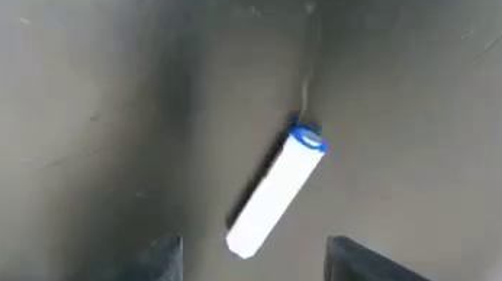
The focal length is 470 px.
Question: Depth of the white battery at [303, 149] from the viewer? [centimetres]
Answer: 13.6 centimetres

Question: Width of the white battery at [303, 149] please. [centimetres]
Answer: 1.2 centimetres

